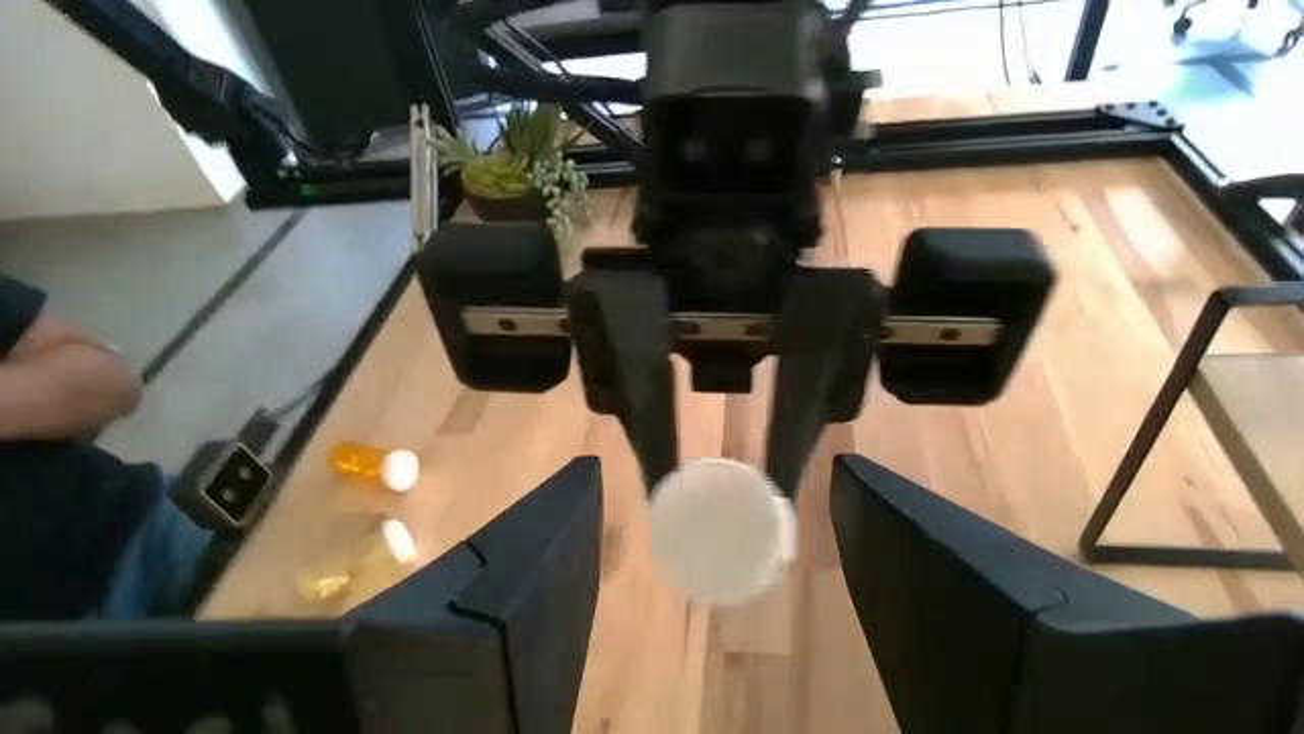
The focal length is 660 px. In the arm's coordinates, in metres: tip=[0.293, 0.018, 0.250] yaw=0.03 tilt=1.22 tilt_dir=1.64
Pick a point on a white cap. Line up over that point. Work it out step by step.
White cap: at (718, 529)
Where the gripper would land: (734, 542)
Offset right in the image ≈ -0.003 m
Offset up in the image ≈ 0.002 m
Image right, in the arm's axes = (cos(yaw), sin(yaw)) = (cos(0.03), sin(0.03)) = (1.000, 0.030)
Image up, in the arm's axes = (-sin(yaw), cos(yaw)) = (-0.030, 1.000)
Move = offset right × image right + offset up × image up = -0.003 × (1.000, 0.030) + 0.002 × (-0.030, 1.000) = (-0.003, 0.002) m
New position = tip + move = (0.293, 0.018) + (-0.003, 0.002) = (0.290, 0.020) m
Distance to move = √((-0.003)² + 0.002²) = 0.004 m
Lined up before moving (within 0.02 m)? 0.004 < 0.02, so yes
